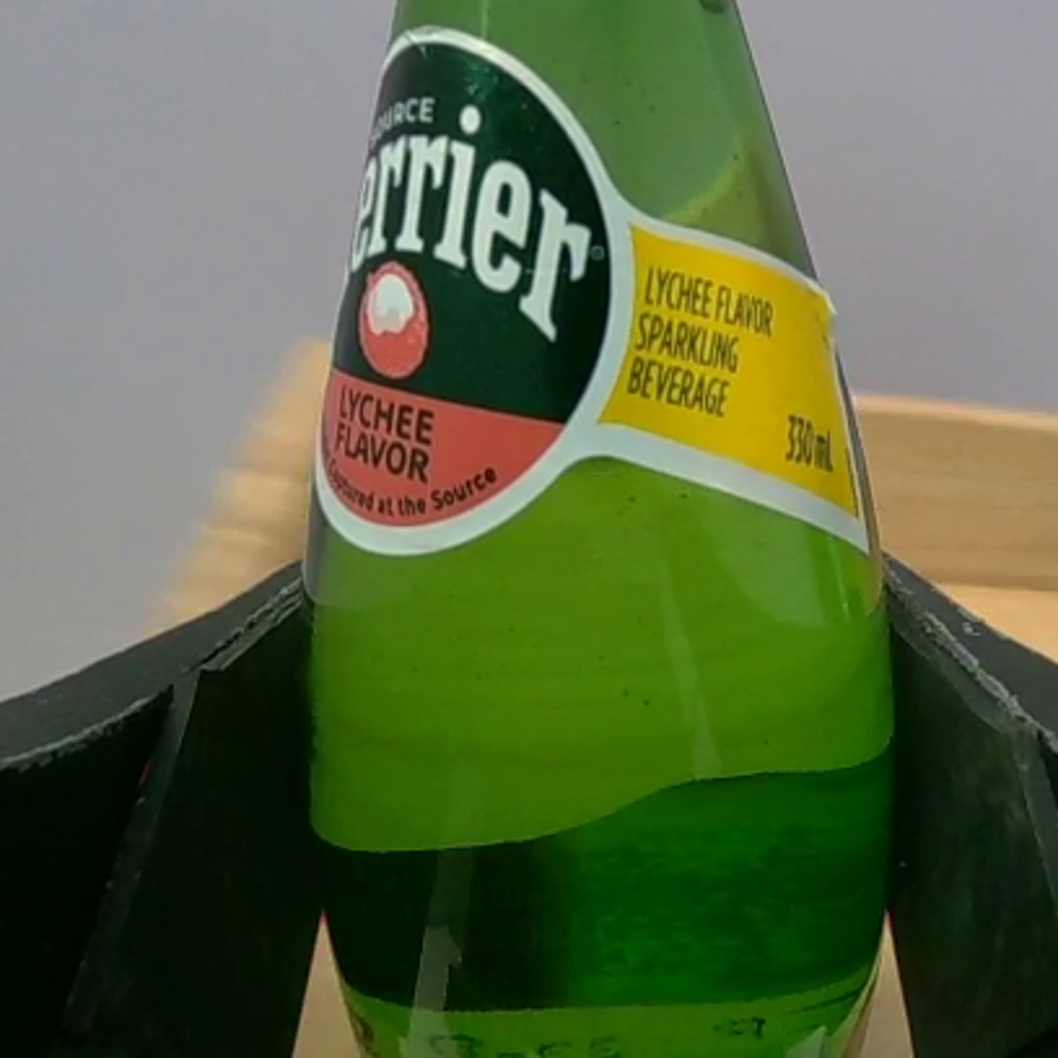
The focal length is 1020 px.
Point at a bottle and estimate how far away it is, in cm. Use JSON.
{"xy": [600, 657], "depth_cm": 9.0}
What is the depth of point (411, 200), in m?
0.09
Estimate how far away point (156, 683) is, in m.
0.09
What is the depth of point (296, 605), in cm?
11.3
